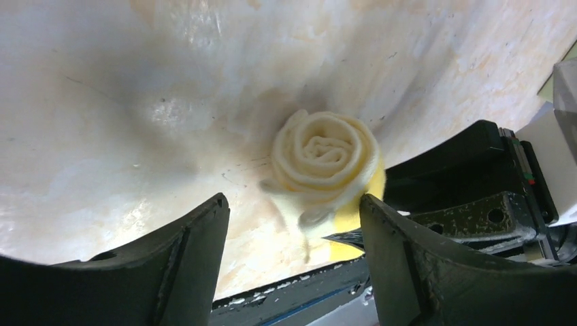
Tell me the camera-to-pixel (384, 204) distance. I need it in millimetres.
125mm
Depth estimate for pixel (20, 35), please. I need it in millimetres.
87mm
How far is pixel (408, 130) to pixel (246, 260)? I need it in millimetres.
191mm
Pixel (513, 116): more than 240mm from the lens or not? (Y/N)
Y
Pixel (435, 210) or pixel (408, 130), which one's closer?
pixel (435, 210)
